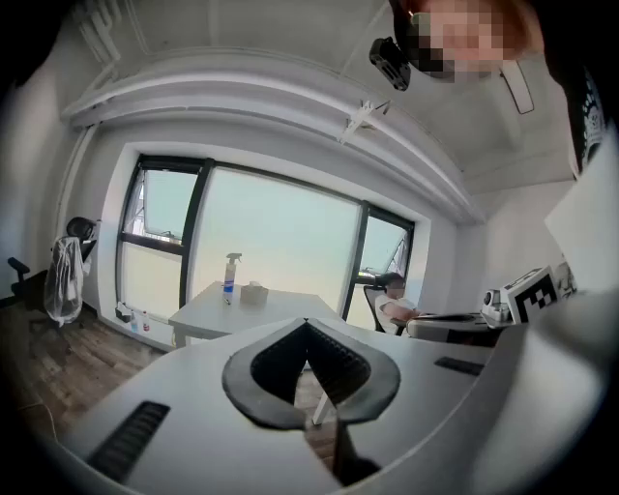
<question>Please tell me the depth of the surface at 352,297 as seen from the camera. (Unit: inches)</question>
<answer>60.9</answer>
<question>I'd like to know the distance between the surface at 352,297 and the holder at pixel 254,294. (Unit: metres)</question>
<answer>1.171</answer>
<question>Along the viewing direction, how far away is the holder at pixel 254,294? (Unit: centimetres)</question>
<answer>73.4</answer>
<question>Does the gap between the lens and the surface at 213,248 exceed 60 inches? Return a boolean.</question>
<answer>false</answer>
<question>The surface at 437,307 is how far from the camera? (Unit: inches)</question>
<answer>63.8</answer>
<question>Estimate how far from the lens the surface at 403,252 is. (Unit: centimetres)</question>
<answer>182.2</answer>
